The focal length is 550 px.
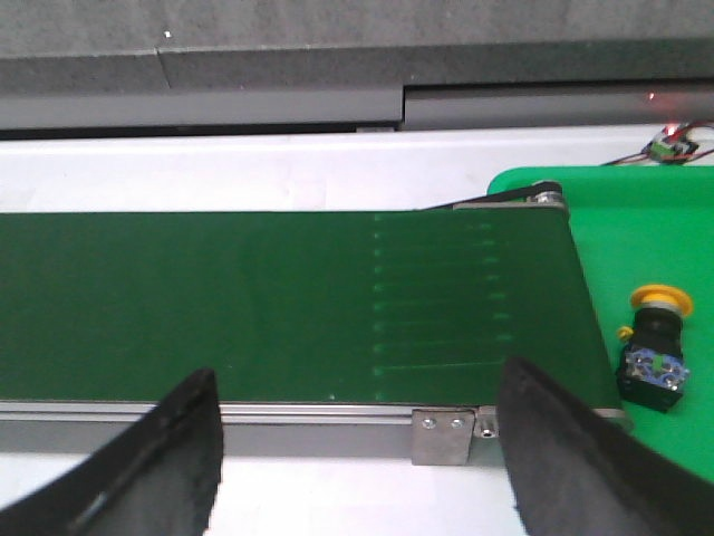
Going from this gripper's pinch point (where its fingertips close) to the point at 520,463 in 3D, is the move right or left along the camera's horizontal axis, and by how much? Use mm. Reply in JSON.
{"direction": "right", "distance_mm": 28}

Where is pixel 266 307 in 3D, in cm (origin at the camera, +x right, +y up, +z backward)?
(-5.4, -3.2, -33.9)

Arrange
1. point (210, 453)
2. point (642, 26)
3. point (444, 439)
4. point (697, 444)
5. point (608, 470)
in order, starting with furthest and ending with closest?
1. point (642, 26)
2. point (697, 444)
3. point (444, 439)
4. point (210, 453)
5. point (608, 470)

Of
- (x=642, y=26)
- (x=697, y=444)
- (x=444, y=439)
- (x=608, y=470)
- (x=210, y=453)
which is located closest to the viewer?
(x=608, y=470)

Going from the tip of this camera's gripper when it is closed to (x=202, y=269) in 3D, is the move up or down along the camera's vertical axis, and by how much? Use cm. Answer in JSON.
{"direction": "up", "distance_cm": 2.2}

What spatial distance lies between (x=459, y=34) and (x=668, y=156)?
0.216 meters

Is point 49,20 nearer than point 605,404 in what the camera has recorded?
No

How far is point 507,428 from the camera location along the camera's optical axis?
0.109m

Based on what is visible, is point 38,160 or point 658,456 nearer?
point 658,456

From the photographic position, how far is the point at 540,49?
477 millimetres

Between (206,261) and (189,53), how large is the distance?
0.739 feet

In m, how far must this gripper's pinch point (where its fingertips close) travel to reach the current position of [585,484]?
0.049

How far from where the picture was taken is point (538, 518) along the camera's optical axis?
0.314ft

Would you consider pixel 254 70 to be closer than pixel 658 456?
No

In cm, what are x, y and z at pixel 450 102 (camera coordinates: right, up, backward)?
(9.5, 15.0, -53.9)

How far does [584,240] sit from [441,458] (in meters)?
0.221

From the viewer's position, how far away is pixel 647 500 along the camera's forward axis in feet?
0.214

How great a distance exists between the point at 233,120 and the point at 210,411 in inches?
19.20

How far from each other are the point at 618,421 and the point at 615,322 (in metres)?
0.131

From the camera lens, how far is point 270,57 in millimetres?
489

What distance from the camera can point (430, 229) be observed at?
0.374 m

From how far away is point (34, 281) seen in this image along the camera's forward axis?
0.360m

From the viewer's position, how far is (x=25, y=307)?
34.7cm

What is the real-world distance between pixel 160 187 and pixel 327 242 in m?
0.230

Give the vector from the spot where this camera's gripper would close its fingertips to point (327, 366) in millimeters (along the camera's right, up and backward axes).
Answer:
(-18, -31, -194)

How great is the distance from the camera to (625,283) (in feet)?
1.379

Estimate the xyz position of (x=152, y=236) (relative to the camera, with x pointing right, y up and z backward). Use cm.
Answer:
(-13.9, 1.3, -38.1)
